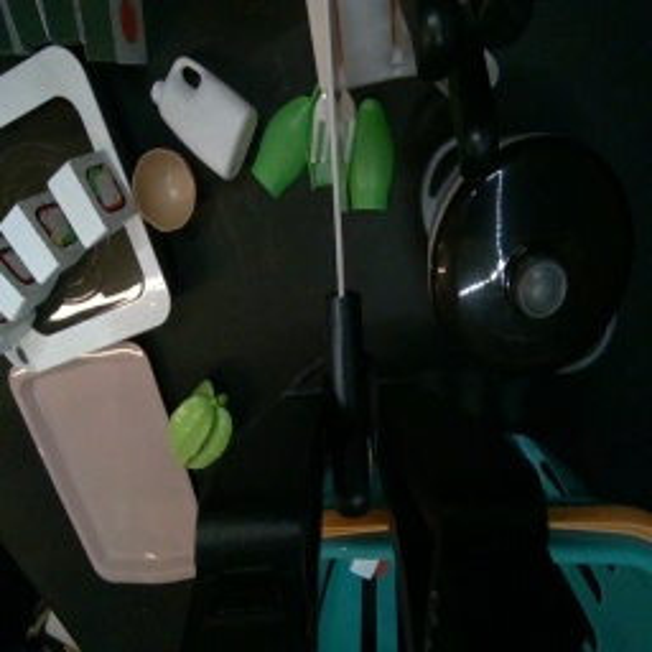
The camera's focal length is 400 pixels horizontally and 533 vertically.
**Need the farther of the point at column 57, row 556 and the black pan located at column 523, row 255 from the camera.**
The point at column 57, row 556 is further.

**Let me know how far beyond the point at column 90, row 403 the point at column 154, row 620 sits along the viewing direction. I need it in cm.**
by 8.3 cm

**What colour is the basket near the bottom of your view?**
The basket is turquoise.

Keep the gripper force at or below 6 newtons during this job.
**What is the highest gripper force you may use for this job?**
I may use a gripper force of up to 6 newtons.

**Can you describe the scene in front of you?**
I'm looking at a dark surface with assorted kitchen items on it, including a pink tray, a small brown bowl, a white jug-shaped bottle and some green objects. A round pan with a lid sits on the right, and a turquoise basket is near the bottom. My gripper is in the foreground, with a black-handled utensil between its jaws.

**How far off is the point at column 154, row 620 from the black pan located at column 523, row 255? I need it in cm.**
47.3 cm

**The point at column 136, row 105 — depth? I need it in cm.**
It's roughly 27.6 cm from the lens.

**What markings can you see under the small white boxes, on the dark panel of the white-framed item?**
The dark panel has faint circular ring markings on it.

